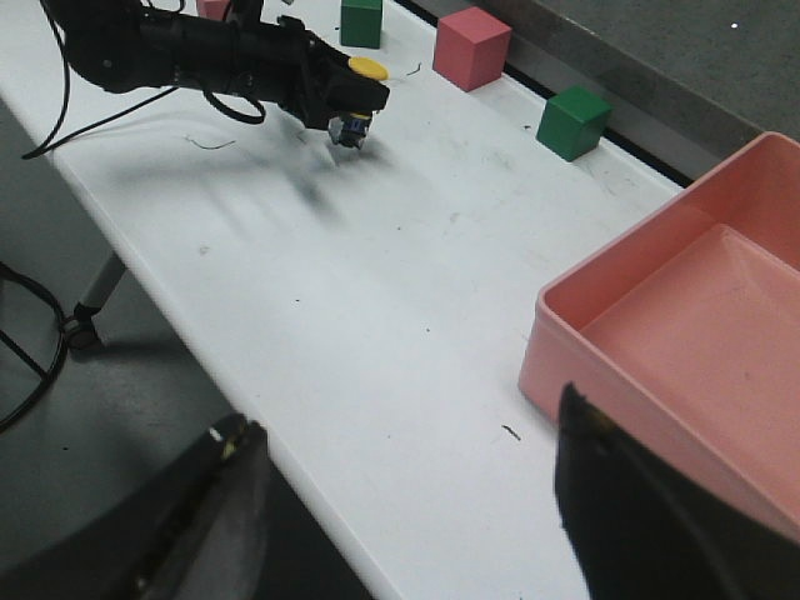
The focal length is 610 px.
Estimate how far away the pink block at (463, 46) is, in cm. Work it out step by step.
Actual size ≈ 8.0 cm
Edges: (437, 41), (505, 56)
Apparent size = √((505 - 437)² + (56 - 41)²) = 70 px
Distance = focal length · actual size / apparent size = 610 · 8.0 / 70 = 69.7 cm
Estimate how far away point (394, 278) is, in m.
0.53
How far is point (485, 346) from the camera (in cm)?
49.0
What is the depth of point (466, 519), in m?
0.40
